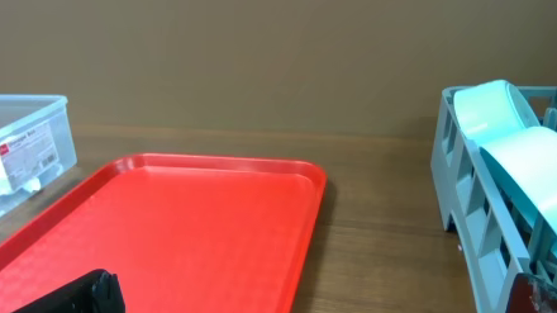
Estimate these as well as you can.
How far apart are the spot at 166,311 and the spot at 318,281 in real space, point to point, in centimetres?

The distance is about 12.8 centimetres.

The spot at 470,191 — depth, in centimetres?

Looks like 33.0 centimetres.

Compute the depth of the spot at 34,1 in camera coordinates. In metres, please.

About 0.669 metres from the camera.

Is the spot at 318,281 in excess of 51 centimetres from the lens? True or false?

false

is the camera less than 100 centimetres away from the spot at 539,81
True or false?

true

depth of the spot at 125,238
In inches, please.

Around 17.2 inches.

